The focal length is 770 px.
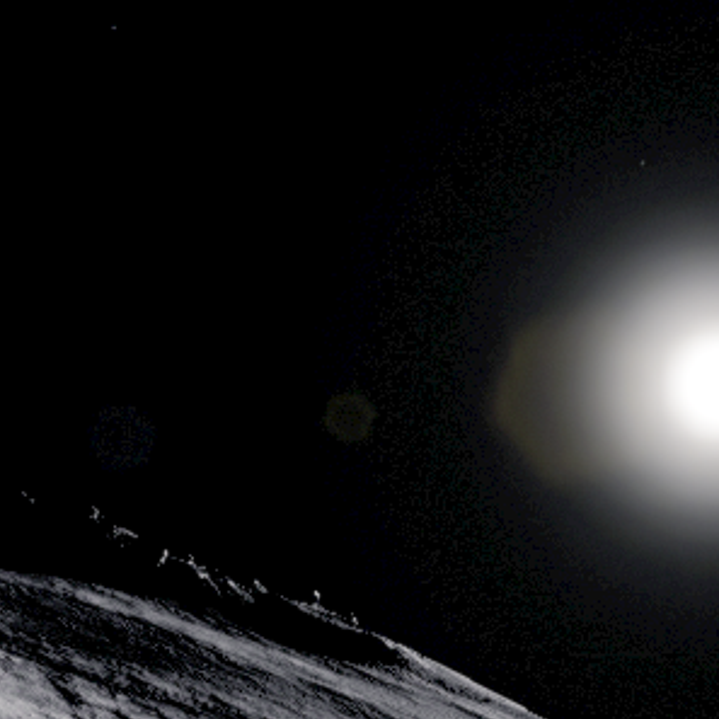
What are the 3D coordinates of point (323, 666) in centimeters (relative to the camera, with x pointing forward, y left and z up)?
(5562, 299, -2322)

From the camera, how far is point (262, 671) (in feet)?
137

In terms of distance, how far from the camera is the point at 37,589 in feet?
144

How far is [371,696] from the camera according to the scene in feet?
159

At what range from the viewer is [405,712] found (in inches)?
1828

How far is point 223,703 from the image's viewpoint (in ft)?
99.4

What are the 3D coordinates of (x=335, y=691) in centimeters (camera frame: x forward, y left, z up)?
(4457, 167, -2006)

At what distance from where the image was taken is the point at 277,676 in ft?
137

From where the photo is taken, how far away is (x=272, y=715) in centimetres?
3117

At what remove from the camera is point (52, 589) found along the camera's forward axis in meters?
46.1

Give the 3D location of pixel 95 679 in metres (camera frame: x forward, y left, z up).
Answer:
(26.85, 9.94, -12.14)

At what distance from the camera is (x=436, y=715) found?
50.8 m
